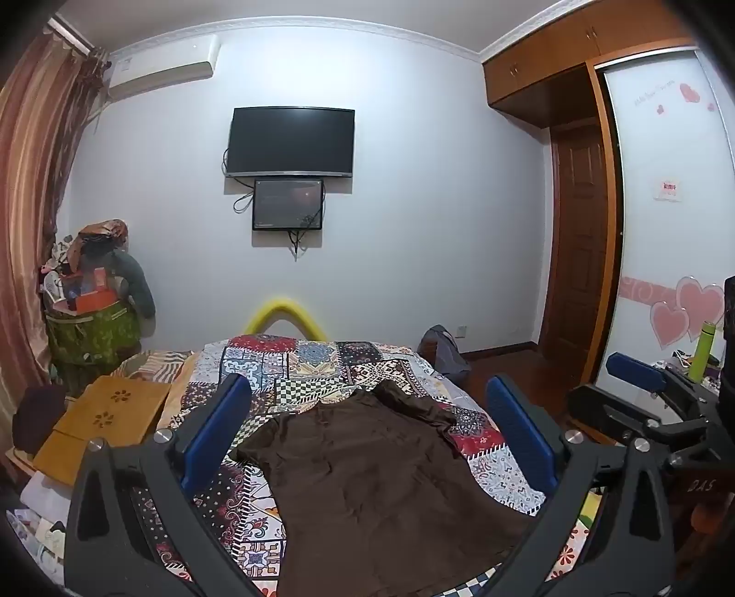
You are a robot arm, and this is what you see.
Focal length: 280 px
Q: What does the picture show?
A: A bedroom with a dark brown garment laid out on a patchwork-patterned bed, two screens on the far wall, and black gripper jaws with blue pads in the foreground.
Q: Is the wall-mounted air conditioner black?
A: No, it's white.
Q: Which has the lower depth value, the patchwork printed cotton bedspread at (x=322, y=368) or point (x=384, y=92)?
A: patchwork printed cotton bedspread at (x=322, y=368)
Q: Any idea how far the patchwork printed cotton bedspread at (x=322, y=368) is from point (x=297, y=498)? Use m.
A: 0.56
